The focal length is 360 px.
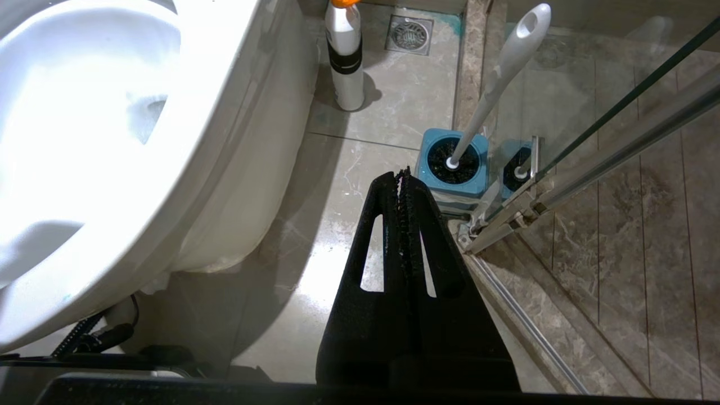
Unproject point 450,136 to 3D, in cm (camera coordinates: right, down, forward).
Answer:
(13.7, -10.2, 55.7)

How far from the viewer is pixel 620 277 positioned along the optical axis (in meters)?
0.638

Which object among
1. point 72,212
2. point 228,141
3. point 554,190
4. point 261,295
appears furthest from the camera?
point 261,295

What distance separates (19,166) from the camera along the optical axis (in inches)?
16.99

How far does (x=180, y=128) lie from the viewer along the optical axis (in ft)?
1.022

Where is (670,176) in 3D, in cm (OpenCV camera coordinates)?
(60.5, -5.2, 70.4)

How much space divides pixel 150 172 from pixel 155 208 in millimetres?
33

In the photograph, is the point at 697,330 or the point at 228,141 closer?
the point at 228,141

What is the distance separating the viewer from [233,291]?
26.06 inches

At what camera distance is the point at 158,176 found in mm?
298

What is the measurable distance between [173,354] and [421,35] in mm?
815

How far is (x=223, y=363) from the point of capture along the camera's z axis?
2.043 ft

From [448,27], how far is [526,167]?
578 millimetres

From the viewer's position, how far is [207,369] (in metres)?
0.619

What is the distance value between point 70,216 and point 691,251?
3.217 feet

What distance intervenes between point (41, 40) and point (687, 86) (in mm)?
631

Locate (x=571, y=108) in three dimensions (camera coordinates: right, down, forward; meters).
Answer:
(0.180, -0.082, 0.309)

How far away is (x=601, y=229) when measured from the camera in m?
0.668

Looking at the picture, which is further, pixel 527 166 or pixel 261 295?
pixel 261 295

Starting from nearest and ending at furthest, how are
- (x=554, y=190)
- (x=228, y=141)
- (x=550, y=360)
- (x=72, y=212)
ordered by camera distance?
1. (x=554, y=190)
2. (x=228, y=141)
3. (x=72, y=212)
4. (x=550, y=360)

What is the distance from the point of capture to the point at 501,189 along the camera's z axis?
464 mm

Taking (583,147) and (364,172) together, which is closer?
(583,147)

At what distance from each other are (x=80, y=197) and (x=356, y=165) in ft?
1.469
